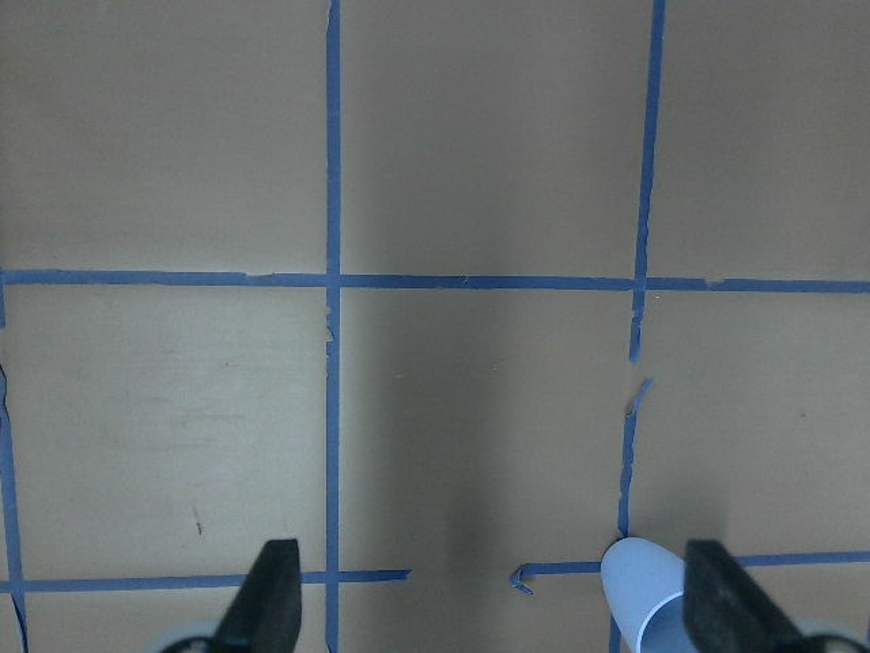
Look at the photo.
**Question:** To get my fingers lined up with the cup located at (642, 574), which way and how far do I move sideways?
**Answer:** Estimate: 138 millimetres right.

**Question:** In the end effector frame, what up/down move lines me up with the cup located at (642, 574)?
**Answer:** Around 156 millimetres down, I think.

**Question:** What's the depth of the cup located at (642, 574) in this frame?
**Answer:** Around 465 millimetres.

